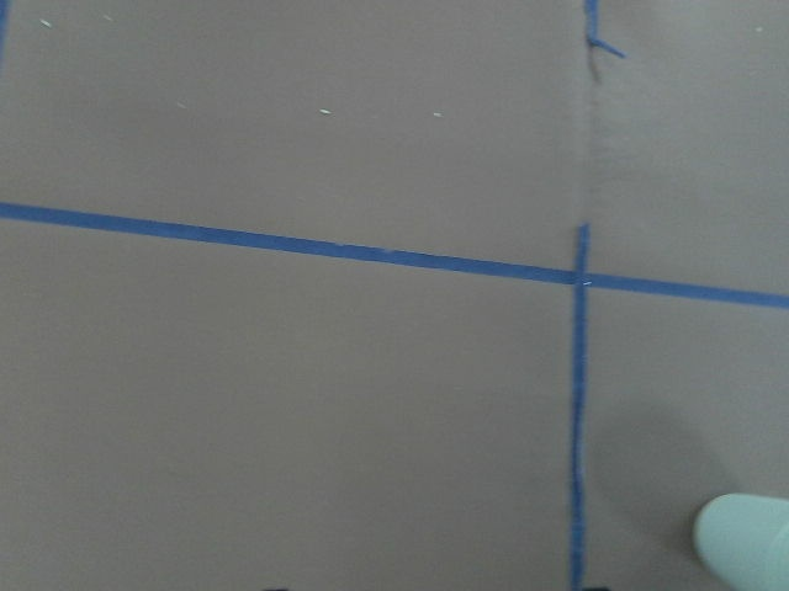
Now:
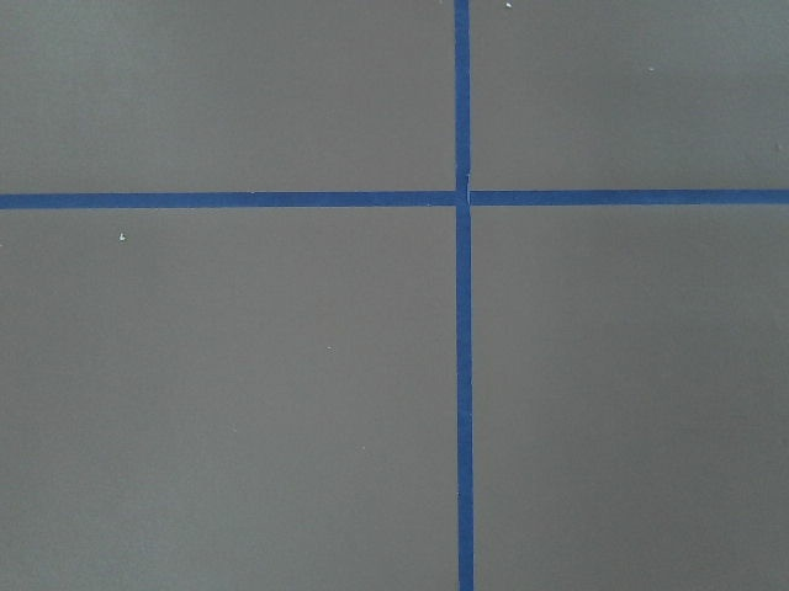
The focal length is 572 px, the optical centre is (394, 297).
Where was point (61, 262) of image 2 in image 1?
out of view
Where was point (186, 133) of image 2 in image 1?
out of view
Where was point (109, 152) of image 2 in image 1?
out of view
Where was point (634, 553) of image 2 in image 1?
out of view
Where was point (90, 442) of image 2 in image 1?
out of view
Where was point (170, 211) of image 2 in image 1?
out of view
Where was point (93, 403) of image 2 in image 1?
out of view
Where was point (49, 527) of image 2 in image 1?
out of view
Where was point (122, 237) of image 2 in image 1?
out of view
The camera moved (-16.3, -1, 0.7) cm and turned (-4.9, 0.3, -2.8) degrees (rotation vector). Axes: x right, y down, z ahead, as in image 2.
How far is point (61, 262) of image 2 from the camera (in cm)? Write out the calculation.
In image 1: out of view, so can't triangulate
Estimated depth ≈ 38.2 cm
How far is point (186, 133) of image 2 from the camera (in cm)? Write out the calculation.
In image 1: out of view, so can't triangulate
Estimated depth ≈ 38.1 cm
